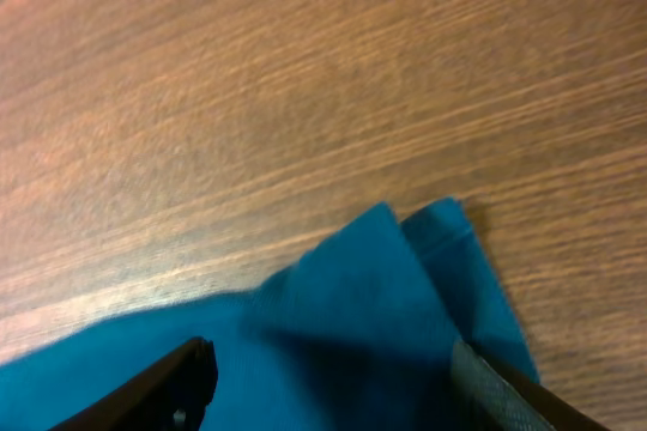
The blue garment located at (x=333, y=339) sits 20 millimetres from the gripper's fingertips.
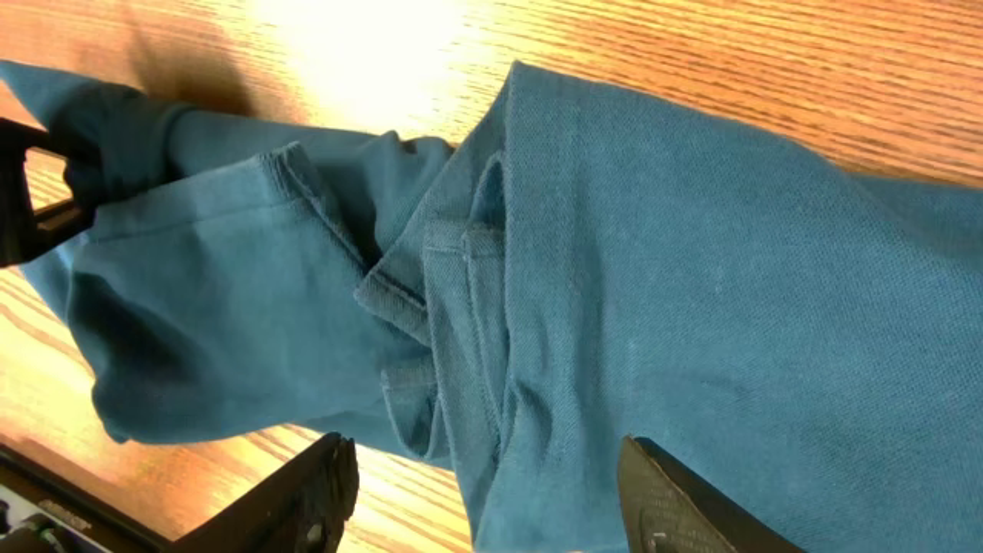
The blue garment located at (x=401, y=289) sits 110 millimetres from the gripper's fingertips.
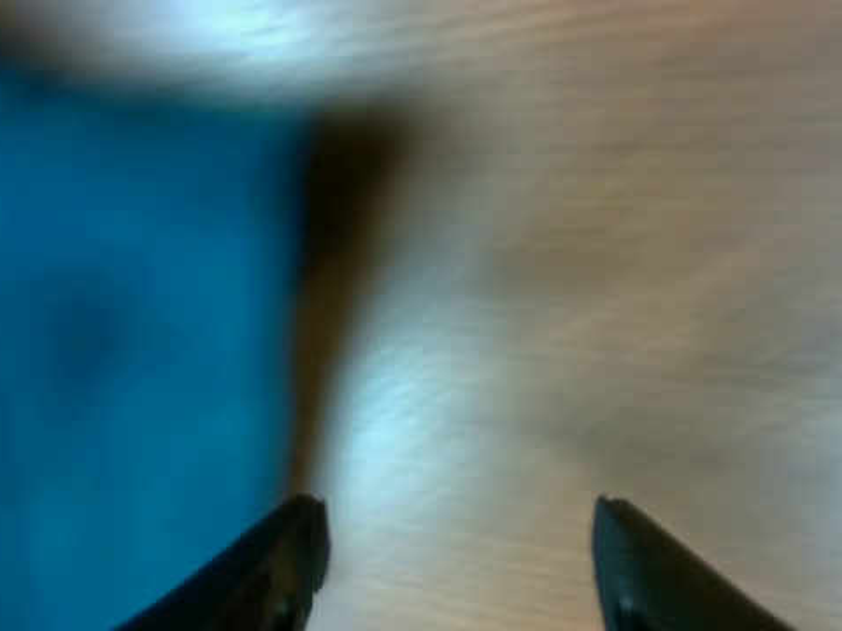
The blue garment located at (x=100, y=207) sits 108 millimetres from the gripper's fingertips.
